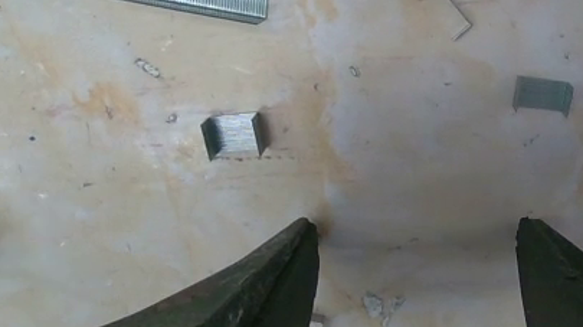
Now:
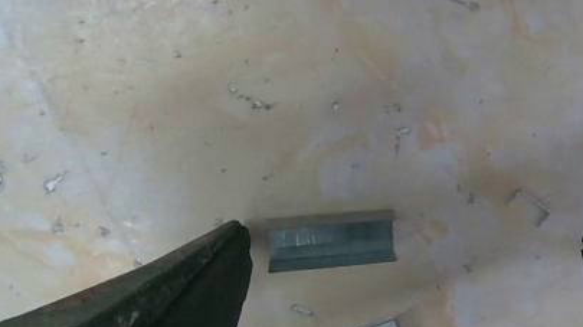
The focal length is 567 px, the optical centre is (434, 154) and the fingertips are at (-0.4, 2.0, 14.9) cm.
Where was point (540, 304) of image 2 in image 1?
[441, 148]
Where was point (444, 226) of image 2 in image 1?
[333, 7]
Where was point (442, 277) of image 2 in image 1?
[322, 75]
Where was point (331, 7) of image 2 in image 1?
out of view
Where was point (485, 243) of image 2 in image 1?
[382, 45]
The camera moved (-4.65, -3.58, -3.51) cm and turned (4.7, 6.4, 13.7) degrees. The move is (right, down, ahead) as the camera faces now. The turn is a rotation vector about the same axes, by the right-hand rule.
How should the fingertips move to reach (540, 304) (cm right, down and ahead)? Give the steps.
Match in image 1: (441, 148)
Lens distortion: small
Corrected for the turn = (441, 148) rotated by (-4.7, -6.4, -13.7) degrees = (382, 200)
Parallax in x = 382 - 540 = -158 px
Pixels from centre = 382 - 434 = -52 px
Depth = (focal length · move right - pixels from centre · move ahead) / parallax = (567 · (-4.65) - (-52) · (-3.51)) / (-158) = (-2636.55 - 182.52) / (-158) = -2819.07 / (-158) = 17.8 cm
Right of the camera = (x - centre x) · depth / focal length = (540 - 434) · 17.8 / 567 = 3.3 cm
Down from the camera = (y - centre y) · depth / focal length = (304 - 154) · 17.8 / 567 = 4.7 cm
Offset = (right, down, depth) - fingertips = (3.3, 4.7, 17.8) - (-0.4, 2.0, 14.9) = (3.7, 2.7, 2.9) cm
Is that point where the fingertips would close? no
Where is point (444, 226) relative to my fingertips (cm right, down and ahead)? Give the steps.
Match in image 1: (333, 7)
Lens distortion: small
Corrected for the turn = (333, 7) rotated by (-4.7, -6.4, -13.7) degrees = (242, 88)
Parallax in x = 242 - 444 = -202 px
Pixels from centre = 242 - 434 = -192 px
Depth = (focal length · move right - pixels from centre · move ahead) / parallax = (567 · (-4.65) - (-192) · (-3.51)) / (-202) = (-2636.55 - 673.92) / (-202) = -3310.47 / (-202) = 16.4 cm
Right of the camera = (x - centre x) · depth / focal length = (444 - 434) · 16.4 / 567 = 0.3 cm
Down from the camera = (y - centre y) · depth / focal length = (226 - 154) · 16.4 / 567 = 2.1 cm
Offset = (right, down, depth) - fingertips = (0.3, 2.1, 16.4) - (-0.4, 2.0, 14.9) = (0.7, 0.1, 1.5) cm
Is that point where the fingertips would close? maybe
